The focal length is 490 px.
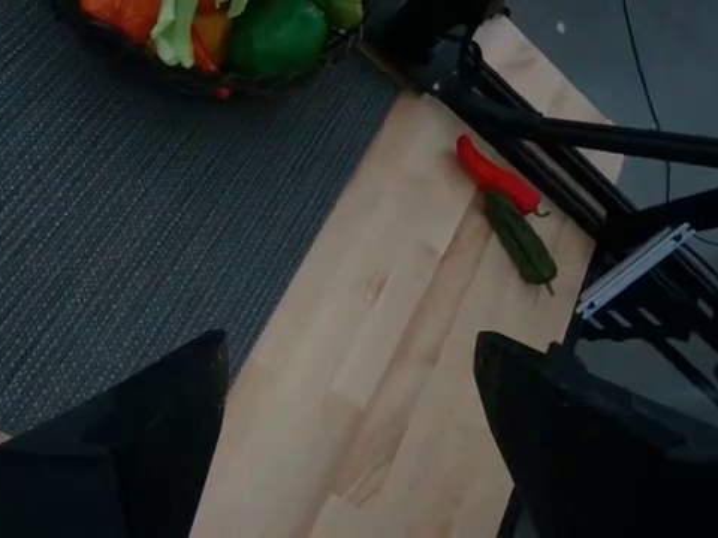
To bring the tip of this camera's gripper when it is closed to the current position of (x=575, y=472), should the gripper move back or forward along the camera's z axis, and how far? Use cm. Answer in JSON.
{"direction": "back", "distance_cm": 3.1}

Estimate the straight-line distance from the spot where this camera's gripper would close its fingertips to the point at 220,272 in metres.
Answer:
0.33

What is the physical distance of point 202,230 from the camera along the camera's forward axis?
41.6cm

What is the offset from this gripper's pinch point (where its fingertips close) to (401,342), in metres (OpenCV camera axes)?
(0.042, 0.055, 0.386)

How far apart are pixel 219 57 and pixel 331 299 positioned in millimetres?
235

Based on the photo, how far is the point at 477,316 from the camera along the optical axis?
54.9cm

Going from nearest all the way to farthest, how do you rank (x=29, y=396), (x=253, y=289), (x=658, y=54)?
(x=29, y=396), (x=253, y=289), (x=658, y=54)

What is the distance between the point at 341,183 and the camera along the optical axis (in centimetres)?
49.4

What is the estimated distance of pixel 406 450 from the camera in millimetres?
477

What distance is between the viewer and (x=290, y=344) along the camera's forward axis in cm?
43.8

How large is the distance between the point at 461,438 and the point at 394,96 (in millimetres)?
377

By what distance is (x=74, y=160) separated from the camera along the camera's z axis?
37.5cm

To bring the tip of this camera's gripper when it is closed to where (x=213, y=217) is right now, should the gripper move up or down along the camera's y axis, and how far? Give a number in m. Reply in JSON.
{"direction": "up", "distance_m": 0.066}

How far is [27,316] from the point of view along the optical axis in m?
0.34

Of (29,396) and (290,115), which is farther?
(290,115)

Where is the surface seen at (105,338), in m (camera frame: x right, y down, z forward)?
(-0.200, 0.055, 0.364)

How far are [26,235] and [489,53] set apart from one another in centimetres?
56.3

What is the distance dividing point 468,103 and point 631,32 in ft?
7.82

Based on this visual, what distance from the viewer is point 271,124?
46.6cm

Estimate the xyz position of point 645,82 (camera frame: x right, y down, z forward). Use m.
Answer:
(1.347, -0.882, 2.409)

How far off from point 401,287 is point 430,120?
20.2cm

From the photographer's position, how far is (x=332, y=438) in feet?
1.45

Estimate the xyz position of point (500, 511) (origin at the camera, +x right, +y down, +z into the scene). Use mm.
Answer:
(147, 255, 518)

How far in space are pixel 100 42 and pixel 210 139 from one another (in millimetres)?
121

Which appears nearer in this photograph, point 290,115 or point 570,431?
point 570,431

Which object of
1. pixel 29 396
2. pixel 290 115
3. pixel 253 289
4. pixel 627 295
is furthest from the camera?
pixel 627 295

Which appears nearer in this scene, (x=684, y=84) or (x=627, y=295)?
(x=627, y=295)
